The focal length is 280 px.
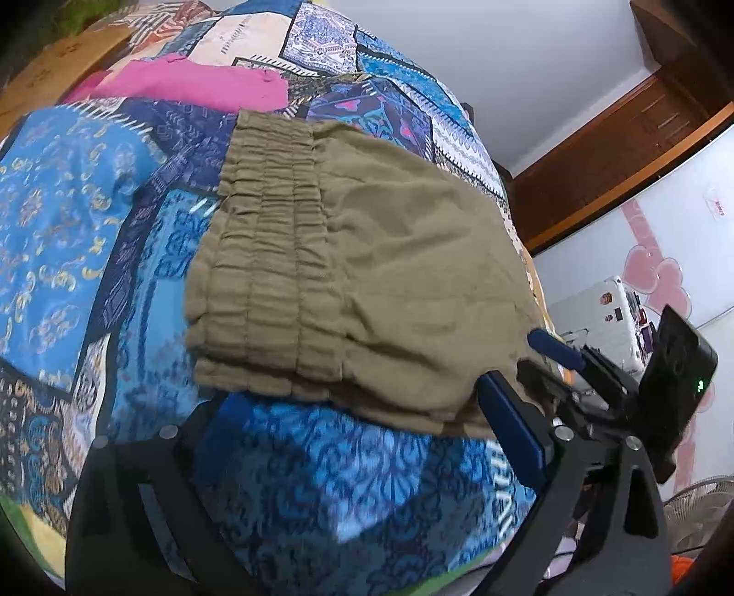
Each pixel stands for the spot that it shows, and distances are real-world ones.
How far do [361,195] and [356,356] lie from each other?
91mm

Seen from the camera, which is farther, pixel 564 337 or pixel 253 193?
pixel 564 337

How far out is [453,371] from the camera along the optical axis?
0.119 meters

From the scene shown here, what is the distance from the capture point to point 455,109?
50.9cm

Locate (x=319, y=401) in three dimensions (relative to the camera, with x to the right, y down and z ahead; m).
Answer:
(-0.019, 0.042, 0.107)

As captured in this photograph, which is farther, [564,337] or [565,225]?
[565,225]

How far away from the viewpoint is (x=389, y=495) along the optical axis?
9.2 cm

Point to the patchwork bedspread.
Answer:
(69,206)

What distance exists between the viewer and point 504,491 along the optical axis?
0.112 m

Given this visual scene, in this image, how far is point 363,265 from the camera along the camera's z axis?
0.129m

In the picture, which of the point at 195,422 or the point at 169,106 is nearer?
the point at 195,422

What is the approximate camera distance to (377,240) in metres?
0.142

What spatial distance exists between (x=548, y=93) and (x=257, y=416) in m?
2.353

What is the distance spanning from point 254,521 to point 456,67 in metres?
1.959

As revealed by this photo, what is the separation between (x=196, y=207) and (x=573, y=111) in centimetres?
256.0

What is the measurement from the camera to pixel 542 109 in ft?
4.819

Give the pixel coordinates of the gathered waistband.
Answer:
(262,257)

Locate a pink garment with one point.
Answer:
[184,83]

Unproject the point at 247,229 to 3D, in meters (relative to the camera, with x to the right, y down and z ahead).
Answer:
(-0.053, -0.030, 0.114)

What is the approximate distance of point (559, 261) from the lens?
1238mm
